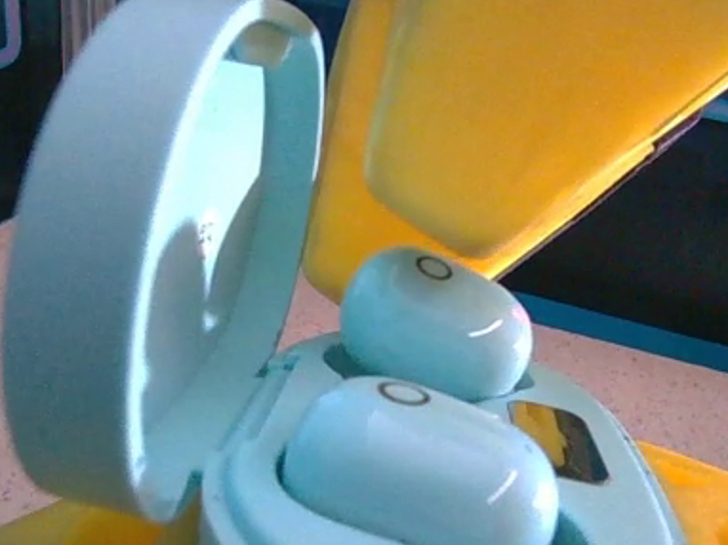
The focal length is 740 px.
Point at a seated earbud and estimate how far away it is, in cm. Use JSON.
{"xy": [389, 458], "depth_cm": 5.4}
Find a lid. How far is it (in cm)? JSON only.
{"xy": [195, 307], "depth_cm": 7.6}
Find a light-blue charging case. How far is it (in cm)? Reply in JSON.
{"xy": [132, 412], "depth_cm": 4.9}
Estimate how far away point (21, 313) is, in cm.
4.8
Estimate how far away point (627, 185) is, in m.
0.667
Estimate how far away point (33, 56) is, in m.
0.719
